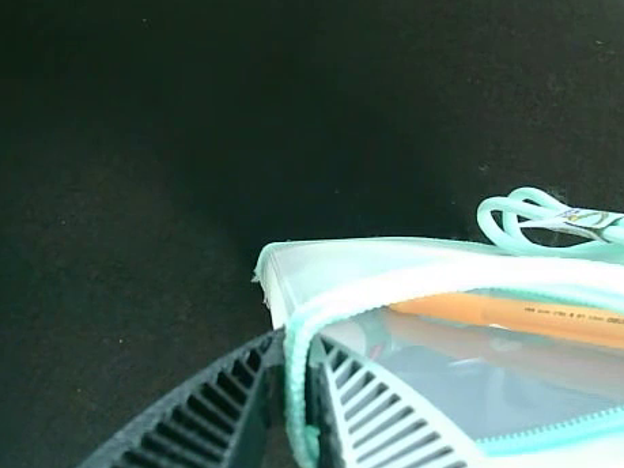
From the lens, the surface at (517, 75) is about 0.287 metres away.
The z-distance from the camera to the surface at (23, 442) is 0.265 metres.
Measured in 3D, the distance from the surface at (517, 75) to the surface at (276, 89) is 0.112 metres.
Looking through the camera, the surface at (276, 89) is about 0.285 metres away.
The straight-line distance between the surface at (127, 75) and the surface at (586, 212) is 0.216 metres.
